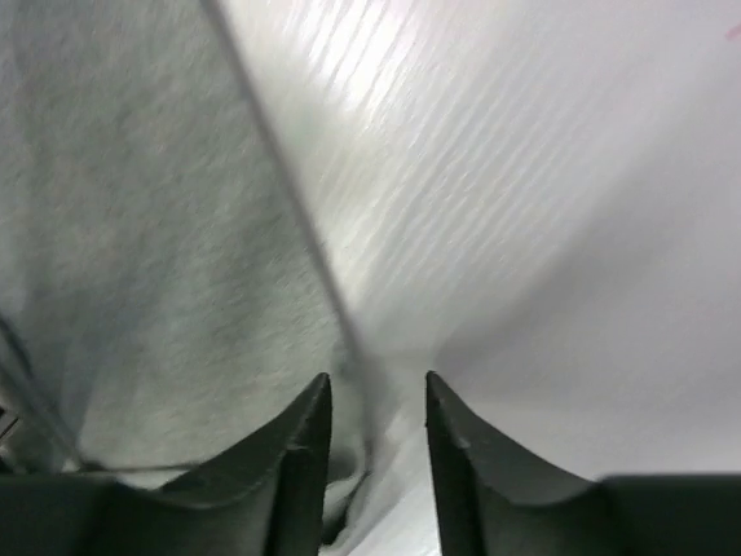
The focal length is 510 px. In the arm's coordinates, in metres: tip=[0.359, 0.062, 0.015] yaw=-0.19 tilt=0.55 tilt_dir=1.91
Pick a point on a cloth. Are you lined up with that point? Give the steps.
Cloth: pixel (113, 234)
Spot straight below the gripper: (384, 369)
Gap right in the picture ~ -0.096 m
Gap up in the picture ~ 0.035 m
Picture right, in the arm's axes = (cos(yaw), sin(yaw)) = (cos(-0.19), sin(-0.19)) = (0.982, -0.189)
Picture up, in the arm's axes = (-sin(yaw), cos(yaw)) = (0.189, 0.982)
Move = gap right * picture right + gap up * picture up = -0.096 * (0.982, -0.189) + 0.035 * (0.189, 0.982) = (-0.088, 0.053) m
Goal = tip + move = (0.359, 0.062) + (-0.088, 0.053) = (0.271, 0.115) m
Distance to move = sqrt((-0.088)**2 + 0.053**2) = 0.103 m
Lined up (within 0.02 m)? 0.103 >= 0.02, so no
